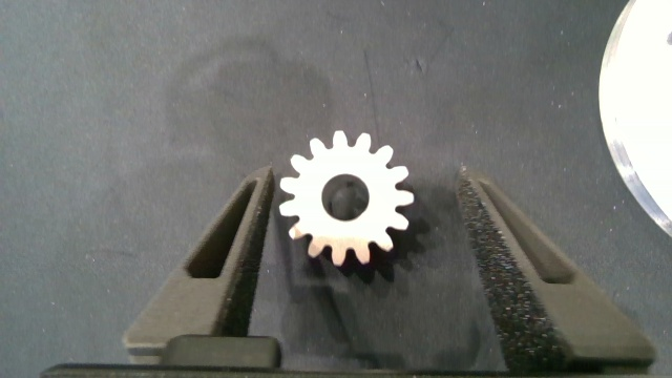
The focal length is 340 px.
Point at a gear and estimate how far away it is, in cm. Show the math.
Pixel: (347, 161)
Edge pixels: (296, 196), (413, 201)
Size in pixels = sqrt((413 - 296)**2 + (201 - 196)**2) = 117 px
True size ~ 3.6 cm
Distance from the camera = focal length * true size / size in pixels = 340 * 3.6 / 117 = 10.5 cm
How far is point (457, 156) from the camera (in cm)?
13.2
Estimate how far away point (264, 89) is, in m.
0.139
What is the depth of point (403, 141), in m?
0.134
